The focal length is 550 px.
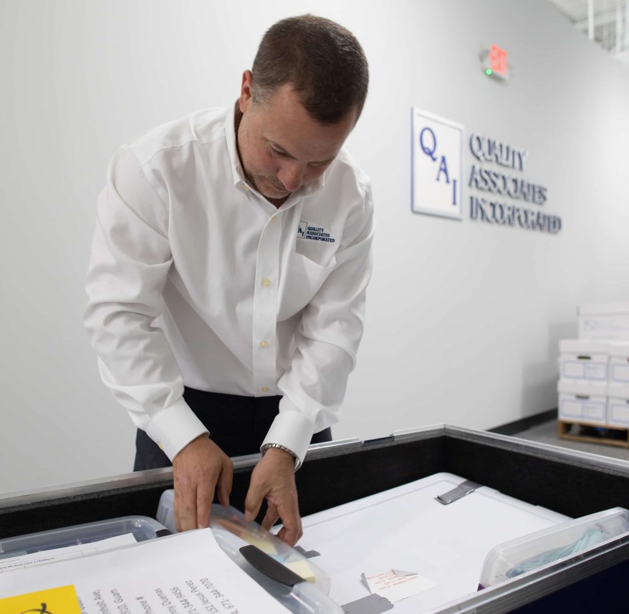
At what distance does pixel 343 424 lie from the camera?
112 inches

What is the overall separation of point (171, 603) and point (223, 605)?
0.05 m

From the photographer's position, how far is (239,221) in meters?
1.04

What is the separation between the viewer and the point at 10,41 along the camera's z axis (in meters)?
1.80

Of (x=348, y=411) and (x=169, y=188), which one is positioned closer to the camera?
(x=169, y=188)

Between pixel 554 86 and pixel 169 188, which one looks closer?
pixel 169 188

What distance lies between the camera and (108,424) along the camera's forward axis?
206 cm

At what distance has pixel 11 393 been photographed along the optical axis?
1.85 meters

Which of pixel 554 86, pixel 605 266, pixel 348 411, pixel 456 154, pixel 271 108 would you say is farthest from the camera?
pixel 605 266

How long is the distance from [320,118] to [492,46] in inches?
135

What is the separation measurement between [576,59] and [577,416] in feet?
9.72

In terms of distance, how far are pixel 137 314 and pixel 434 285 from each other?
8.63 ft

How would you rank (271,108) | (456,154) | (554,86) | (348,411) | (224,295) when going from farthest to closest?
(554,86), (456,154), (348,411), (224,295), (271,108)

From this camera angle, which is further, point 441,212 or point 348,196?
point 441,212

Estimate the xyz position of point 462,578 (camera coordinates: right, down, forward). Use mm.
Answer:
(211, 387, 781)

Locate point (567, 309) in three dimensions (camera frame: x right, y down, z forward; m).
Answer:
(2.13, 0.02, 4.61)

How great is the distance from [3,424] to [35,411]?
10 centimetres

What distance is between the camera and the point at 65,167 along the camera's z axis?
194 cm

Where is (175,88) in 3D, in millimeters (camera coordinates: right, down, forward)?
(-554, -876, 2193)

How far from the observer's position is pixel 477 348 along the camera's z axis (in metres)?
3.69

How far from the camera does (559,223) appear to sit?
4.45m

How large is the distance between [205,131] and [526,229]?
358cm

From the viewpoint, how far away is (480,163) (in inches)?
144
